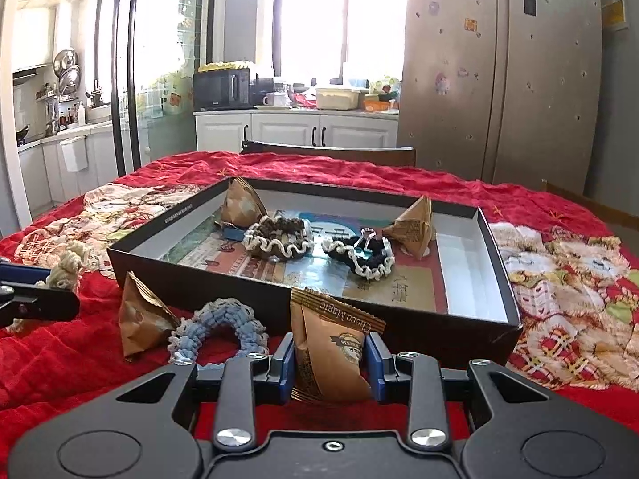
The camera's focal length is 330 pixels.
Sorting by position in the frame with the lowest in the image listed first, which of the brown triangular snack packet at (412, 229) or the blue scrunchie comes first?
the blue scrunchie
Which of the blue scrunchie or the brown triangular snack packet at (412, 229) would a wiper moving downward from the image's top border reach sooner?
the brown triangular snack packet
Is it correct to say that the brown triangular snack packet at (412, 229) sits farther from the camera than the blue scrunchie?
yes
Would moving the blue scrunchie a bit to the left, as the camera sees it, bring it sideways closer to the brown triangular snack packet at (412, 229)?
no
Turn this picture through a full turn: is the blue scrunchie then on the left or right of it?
left
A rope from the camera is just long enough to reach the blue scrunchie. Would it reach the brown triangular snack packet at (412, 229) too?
no
